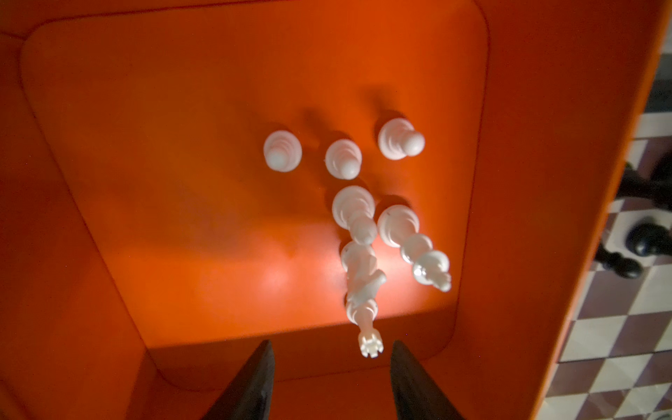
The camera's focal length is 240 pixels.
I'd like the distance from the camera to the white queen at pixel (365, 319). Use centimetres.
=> 12.0 cm.
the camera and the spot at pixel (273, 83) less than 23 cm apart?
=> Yep.
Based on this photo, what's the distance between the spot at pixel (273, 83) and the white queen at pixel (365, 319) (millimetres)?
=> 110 mm.
